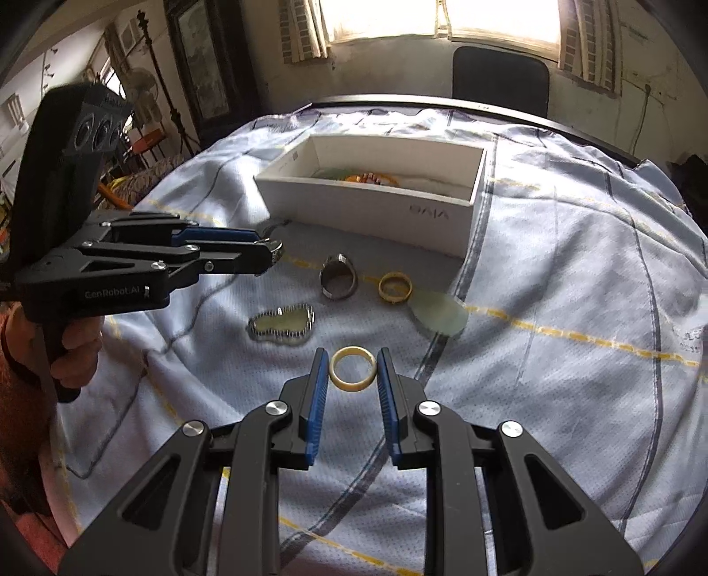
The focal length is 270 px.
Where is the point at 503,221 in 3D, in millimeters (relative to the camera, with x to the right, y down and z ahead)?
(126, -57, 194)

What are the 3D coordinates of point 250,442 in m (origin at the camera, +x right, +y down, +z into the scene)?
(-0.027, 0.041, 0.062)

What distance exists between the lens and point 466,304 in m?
0.16

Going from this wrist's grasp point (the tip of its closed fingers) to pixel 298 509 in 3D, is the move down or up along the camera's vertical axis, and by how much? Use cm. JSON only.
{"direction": "down", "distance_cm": 6.8}

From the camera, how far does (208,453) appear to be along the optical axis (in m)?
0.06

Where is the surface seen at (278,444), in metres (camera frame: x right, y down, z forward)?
(-0.021, 0.044, 0.067)

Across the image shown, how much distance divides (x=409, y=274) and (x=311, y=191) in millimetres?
96

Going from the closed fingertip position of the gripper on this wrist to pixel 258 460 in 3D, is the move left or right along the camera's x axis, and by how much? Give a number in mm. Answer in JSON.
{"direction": "left", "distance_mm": 25}

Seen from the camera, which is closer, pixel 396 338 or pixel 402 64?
pixel 396 338

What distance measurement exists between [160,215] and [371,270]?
0.16 m

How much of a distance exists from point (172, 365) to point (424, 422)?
17.0 centimetres

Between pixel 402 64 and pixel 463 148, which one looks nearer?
pixel 463 148

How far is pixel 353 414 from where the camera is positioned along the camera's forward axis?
0.423ft

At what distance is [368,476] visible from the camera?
0.348 feet

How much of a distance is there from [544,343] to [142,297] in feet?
0.67

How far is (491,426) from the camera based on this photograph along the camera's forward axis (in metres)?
0.11

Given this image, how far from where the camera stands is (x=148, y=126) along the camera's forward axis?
1.82 metres

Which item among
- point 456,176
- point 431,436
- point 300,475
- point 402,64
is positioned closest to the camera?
point 431,436

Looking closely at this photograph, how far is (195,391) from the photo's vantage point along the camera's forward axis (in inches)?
5.62

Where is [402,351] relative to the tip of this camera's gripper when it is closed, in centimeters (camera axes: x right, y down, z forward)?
(2.7, -0.3, 1.7)

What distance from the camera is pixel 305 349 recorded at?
0.15 meters

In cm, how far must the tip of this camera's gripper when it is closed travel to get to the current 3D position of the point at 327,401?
2.7

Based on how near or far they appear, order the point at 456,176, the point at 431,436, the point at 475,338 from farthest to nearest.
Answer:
the point at 456,176
the point at 475,338
the point at 431,436

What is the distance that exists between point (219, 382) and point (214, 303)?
0.07m

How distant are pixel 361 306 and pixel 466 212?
0.09 m

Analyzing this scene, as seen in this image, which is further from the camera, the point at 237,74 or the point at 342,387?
the point at 237,74

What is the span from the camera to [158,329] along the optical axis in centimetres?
18.4
